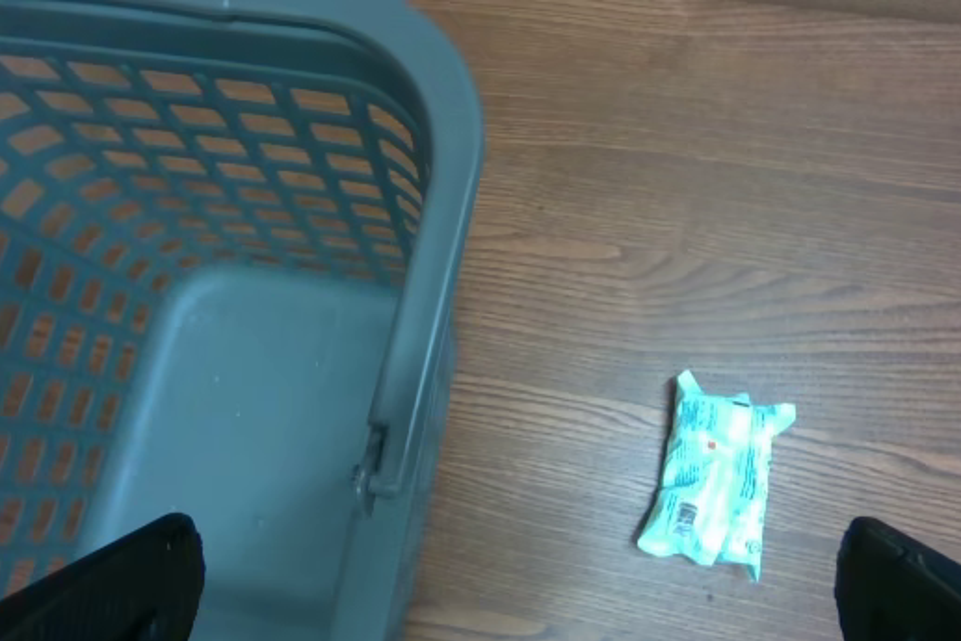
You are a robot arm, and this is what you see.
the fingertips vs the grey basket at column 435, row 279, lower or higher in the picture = lower
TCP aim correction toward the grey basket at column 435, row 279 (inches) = 0.9 to the left, 0.3 up
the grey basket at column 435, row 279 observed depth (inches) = 7.3
